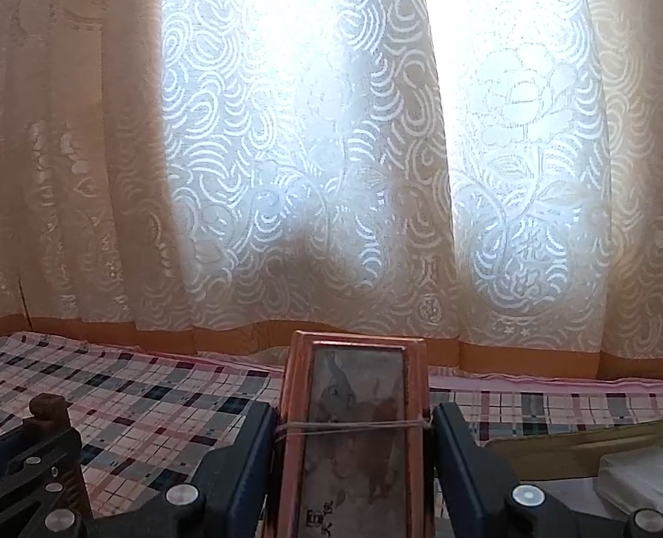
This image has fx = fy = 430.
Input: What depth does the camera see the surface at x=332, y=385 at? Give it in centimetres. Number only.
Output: 11.7
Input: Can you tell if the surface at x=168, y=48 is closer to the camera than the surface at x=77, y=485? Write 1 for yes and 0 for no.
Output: 0
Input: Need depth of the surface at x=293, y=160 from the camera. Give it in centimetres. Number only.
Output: 41.0
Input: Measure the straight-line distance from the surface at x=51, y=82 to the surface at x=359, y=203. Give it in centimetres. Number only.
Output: 40.4
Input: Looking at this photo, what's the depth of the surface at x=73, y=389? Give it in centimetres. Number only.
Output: 37.1
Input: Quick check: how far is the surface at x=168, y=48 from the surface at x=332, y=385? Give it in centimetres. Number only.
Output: 37.0
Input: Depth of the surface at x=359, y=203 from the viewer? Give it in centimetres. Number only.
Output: 36.7
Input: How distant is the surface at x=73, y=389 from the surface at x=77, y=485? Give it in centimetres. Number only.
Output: 25.5
